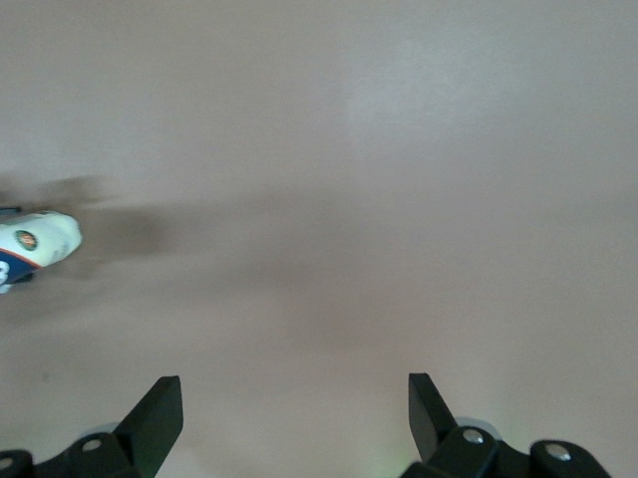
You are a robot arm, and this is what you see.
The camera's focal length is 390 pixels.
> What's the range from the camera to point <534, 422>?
About 66.4cm.
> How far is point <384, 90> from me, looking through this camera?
About 52.5cm.
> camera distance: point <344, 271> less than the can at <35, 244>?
No.
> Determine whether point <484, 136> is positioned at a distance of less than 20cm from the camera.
No.
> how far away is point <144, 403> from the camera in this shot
About 12.8cm.
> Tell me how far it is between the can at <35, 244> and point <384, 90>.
About 49.7cm.
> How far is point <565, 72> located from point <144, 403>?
About 60.3cm.
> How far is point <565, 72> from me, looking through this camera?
About 50.4cm.
